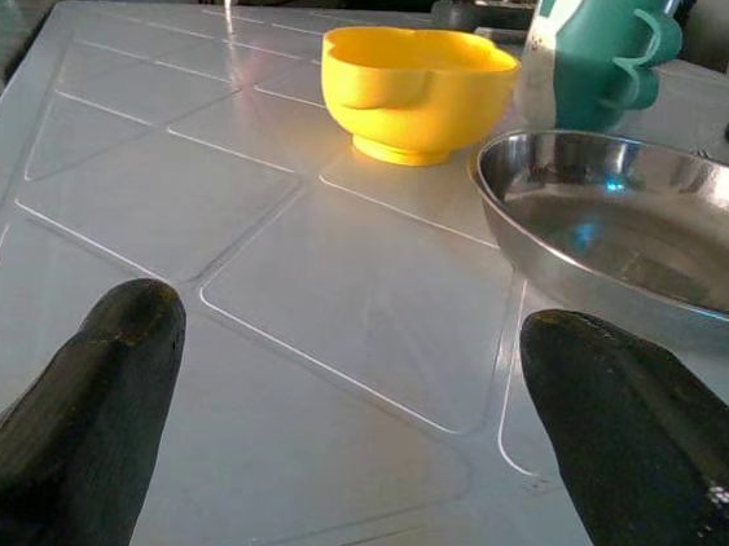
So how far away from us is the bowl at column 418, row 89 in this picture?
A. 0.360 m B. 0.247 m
B. 0.247 m
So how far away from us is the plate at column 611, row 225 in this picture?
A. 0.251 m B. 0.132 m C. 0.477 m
A. 0.251 m
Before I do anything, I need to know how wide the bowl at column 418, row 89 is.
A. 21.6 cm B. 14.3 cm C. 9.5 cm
C. 9.5 cm
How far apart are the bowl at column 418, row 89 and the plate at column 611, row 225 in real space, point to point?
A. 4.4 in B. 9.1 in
A. 4.4 in
